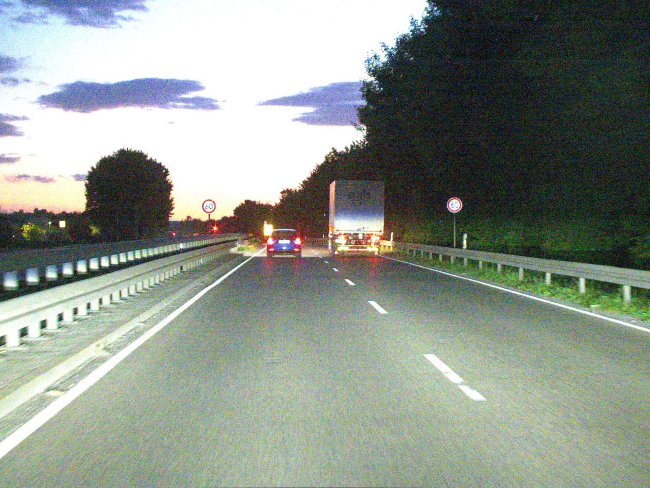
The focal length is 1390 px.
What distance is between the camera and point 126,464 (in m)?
9.00

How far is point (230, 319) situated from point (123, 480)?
49.0 ft

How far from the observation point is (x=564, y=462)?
9282 mm

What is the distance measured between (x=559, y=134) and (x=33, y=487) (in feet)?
125

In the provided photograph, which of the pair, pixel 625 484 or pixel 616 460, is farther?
pixel 616 460

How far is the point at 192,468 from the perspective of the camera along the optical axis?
8910mm

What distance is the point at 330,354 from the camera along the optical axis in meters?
17.1

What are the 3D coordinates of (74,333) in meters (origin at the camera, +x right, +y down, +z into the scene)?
(-3.23, 1.15, 17.96)

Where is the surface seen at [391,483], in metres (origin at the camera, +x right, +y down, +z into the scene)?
(0.41, 1.44, 8.43)

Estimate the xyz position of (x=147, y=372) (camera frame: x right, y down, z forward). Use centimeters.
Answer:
(-187, 134, 1465)

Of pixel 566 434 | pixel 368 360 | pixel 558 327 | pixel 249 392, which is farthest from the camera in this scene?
pixel 558 327

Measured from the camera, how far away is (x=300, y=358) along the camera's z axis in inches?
647

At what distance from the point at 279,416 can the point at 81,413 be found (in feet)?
5.46

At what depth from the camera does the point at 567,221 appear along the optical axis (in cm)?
4452

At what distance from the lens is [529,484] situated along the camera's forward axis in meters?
8.45

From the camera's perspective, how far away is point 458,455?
31.4 feet

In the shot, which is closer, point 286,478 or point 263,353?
point 286,478

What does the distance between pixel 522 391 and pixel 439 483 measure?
16.0 ft

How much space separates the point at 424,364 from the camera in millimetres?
15717

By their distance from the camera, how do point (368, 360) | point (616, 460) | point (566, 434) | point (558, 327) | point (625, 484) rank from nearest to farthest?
point (625, 484), point (616, 460), point (566, 434), point (368, 360), point (558, 327)

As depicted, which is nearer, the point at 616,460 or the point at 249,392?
the point at 616,460

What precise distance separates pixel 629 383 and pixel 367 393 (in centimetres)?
290

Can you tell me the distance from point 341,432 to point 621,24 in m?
16.3
